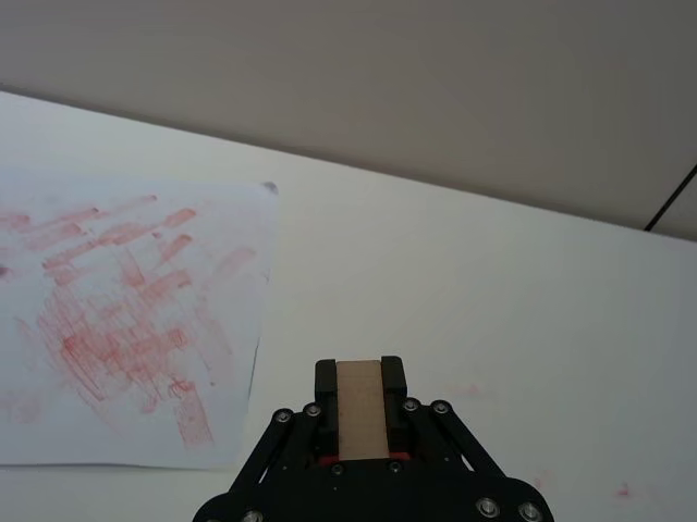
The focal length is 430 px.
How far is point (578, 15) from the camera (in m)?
0.27
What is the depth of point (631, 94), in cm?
29.5
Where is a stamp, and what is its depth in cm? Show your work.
Position in the image: (362, 409)
Endpoints: (338, 410), (384, 408)
Apparent size = √((384 − 338)² + (410 − 408)²) = 46 px
Actual size ≈ 1.6 cm
Distance = focal length × actual size ÷ apparent size = 430 × 1.6 ÷ 46 = 15.0 cm
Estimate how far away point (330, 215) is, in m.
0.31
